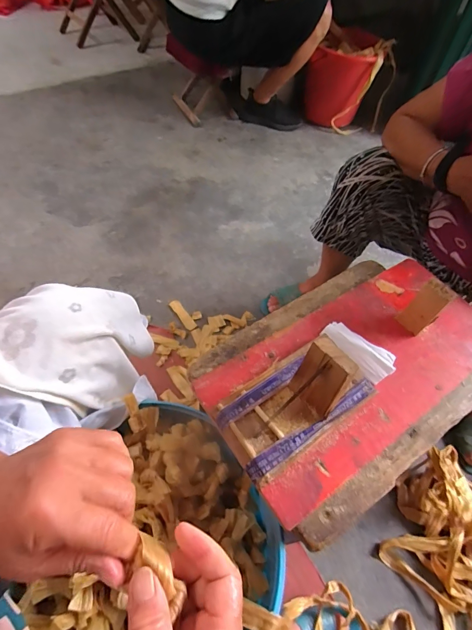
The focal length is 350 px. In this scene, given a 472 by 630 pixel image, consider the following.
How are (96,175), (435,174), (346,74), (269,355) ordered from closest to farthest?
(269,355), (435,174), (96,175), (346,74)

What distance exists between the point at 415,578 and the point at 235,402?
0.590 metres

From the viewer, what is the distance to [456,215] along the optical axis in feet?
2.284

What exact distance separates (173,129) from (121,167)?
0.366 meters

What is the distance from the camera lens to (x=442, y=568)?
663mm

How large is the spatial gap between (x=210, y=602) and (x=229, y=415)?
0.503 ft

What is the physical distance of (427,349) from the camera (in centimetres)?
43.7

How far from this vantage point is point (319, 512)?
33.4 cm

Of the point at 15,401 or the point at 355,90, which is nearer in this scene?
the point at 15,401

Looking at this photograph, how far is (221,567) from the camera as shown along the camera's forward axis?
0.218m

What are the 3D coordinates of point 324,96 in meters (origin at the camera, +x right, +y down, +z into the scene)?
(0.387, -0.951, 1.546)

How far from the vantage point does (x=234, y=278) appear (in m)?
1.052

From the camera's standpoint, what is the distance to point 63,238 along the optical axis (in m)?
1.119

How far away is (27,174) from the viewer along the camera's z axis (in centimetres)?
127.7

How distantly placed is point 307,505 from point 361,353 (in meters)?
0.175

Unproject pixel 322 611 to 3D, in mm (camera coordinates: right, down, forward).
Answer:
(145, 494, 591)

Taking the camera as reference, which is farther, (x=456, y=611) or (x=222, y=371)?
(x=456, y=611)

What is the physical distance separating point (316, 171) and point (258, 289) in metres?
0.643

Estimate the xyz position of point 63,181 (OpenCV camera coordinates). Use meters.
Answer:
(-0.620, -0.481, 1.277)

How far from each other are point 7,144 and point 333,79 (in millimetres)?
1298

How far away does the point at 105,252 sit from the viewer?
107.4 centimetres

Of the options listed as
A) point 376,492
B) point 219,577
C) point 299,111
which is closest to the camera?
point 219,577

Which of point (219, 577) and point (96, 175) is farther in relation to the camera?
point (96, 175)
